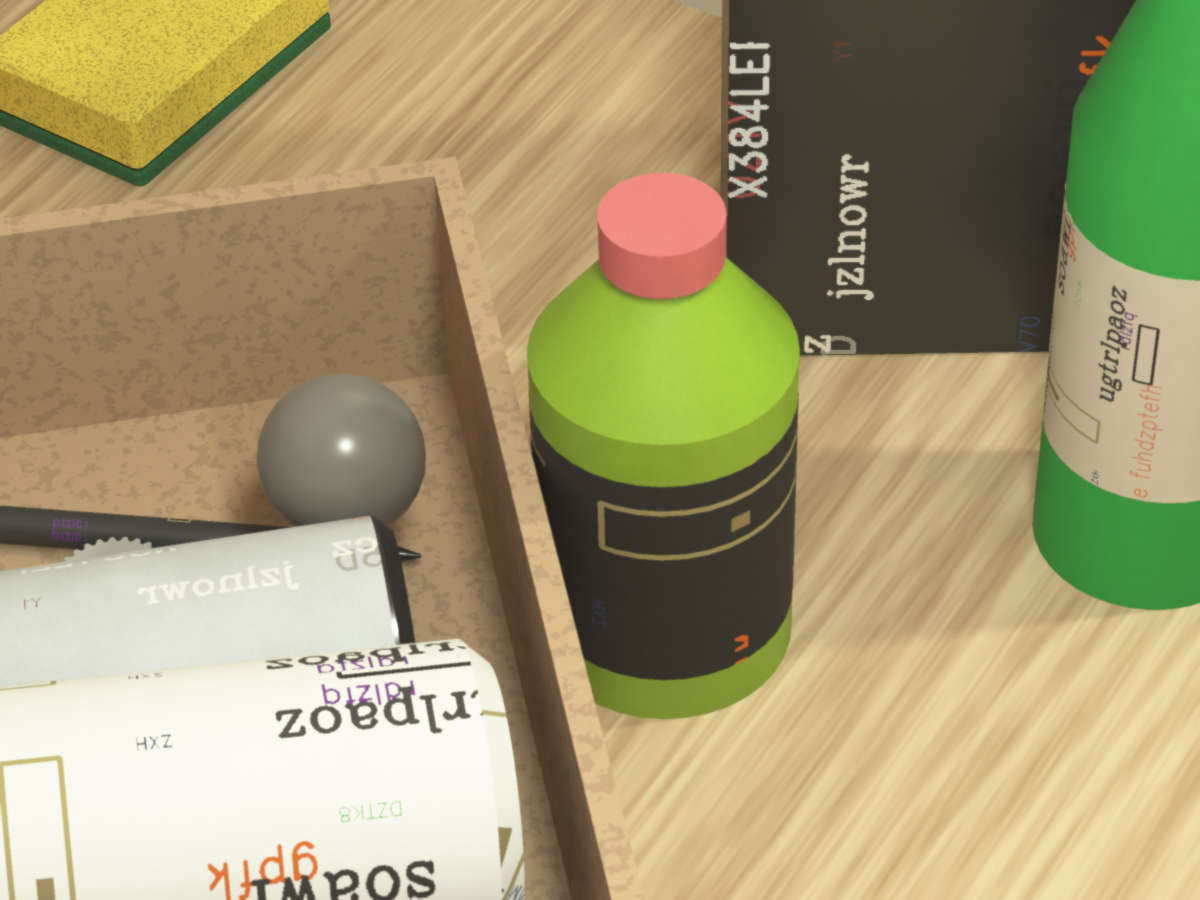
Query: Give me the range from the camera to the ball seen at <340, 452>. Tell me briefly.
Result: The ball seen at <340, 452> lies at roughly 32.4 inches from the camera.
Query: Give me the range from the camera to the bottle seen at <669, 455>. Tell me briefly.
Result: The bottle seen at <669, 455> lies at roughly 30.9 inches from the camera.
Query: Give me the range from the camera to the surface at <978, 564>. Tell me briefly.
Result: The surface at <978, 564> lies at roughly 34.9 inches from the camera.
